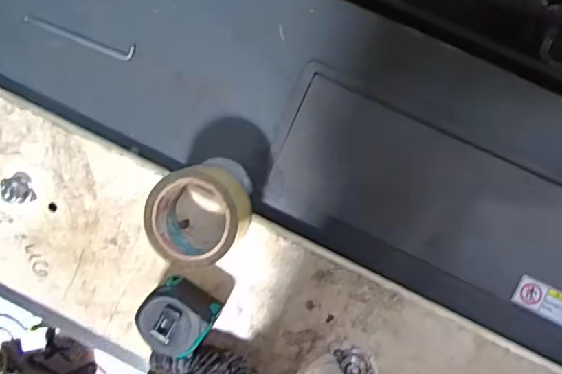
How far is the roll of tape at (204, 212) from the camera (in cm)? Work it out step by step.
Endpoints: (143, 212), (252, 212)
Real size ≈ 11.3 cm
Size in pixels = 252 - 143 = 109 px
Focal length ≈ 500 px
Distance from the camera = focal length * real size / size in pixels = 500 * 11.3 / 109 = 51.8 cm
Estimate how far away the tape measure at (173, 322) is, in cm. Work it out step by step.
Endpoints: (197, 286), (153, 351)
Real size ≈ 8.5 cm
Size in pixels = sqrt((197 - 153)^2 + (351 - 286)^2) = 78 px
Distance from the camera = focal length * real size / size in pixels = 500 * 8.5 / 78 = 54.5 cm
